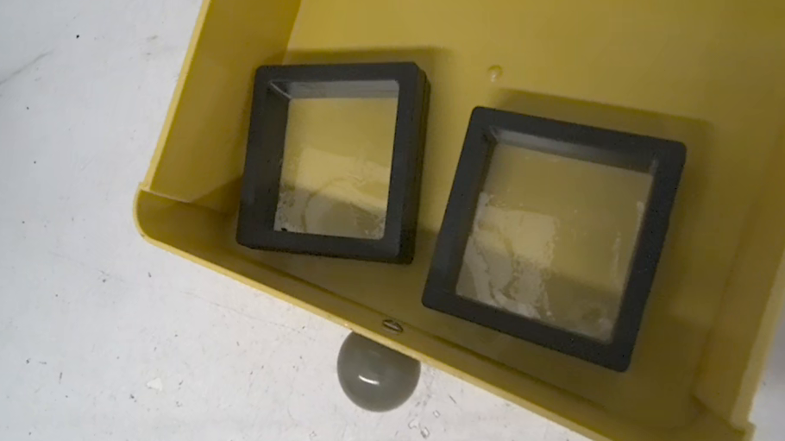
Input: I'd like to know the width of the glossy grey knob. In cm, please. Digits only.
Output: 2.7
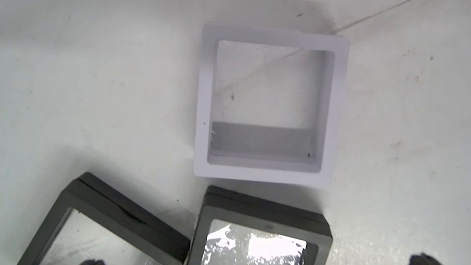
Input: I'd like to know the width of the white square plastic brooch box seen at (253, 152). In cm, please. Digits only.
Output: 7.0
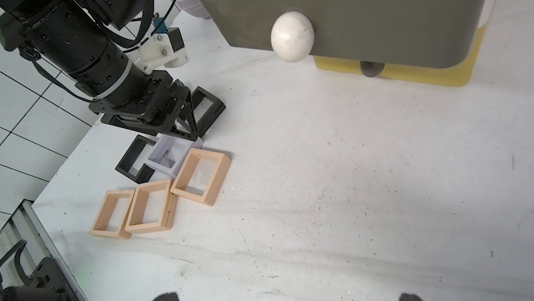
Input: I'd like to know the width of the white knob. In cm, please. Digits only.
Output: 2.8
